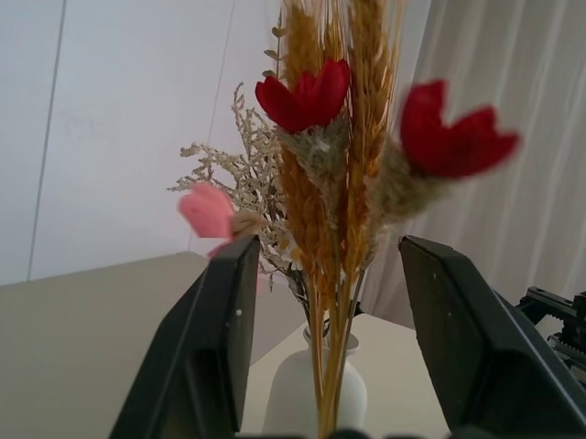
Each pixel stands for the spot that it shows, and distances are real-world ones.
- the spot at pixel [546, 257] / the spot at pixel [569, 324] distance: 35 in.
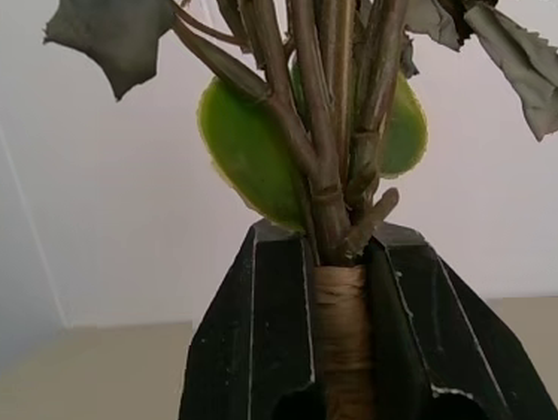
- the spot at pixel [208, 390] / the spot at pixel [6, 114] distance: 32 in.
